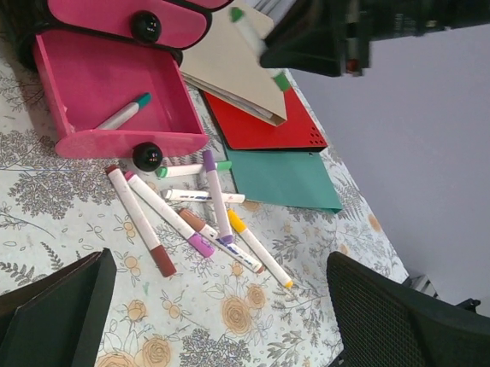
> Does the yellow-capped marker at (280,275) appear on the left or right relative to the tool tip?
right
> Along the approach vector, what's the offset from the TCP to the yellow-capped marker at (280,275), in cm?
14.7 cm
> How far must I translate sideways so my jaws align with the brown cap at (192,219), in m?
0.031 m left
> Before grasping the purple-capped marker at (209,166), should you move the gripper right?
no
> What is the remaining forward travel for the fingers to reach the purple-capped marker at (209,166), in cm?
24.3 cm
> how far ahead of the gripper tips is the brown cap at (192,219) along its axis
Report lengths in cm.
16.5 cm
